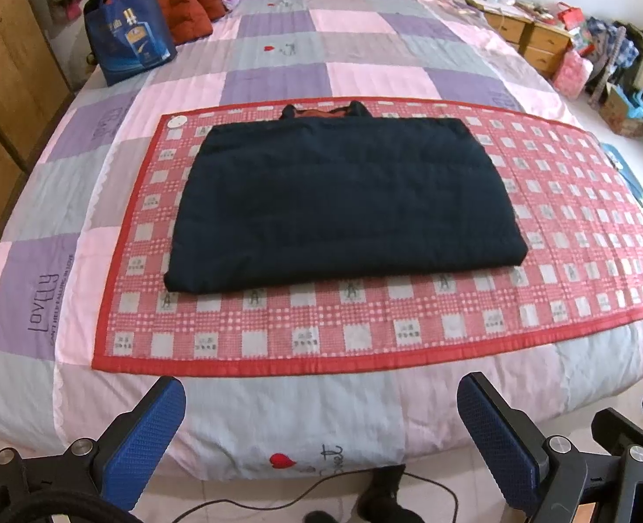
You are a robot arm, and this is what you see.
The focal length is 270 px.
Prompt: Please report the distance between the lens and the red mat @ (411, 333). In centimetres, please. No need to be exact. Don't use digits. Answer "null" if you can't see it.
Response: Forty-two centimetres

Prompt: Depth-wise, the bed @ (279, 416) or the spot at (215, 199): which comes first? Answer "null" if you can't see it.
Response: The bed @ (279, 416)

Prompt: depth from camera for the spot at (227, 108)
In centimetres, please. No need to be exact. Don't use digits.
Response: Sixty-six centimetres

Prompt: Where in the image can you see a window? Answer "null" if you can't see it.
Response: null

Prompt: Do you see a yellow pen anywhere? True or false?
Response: False

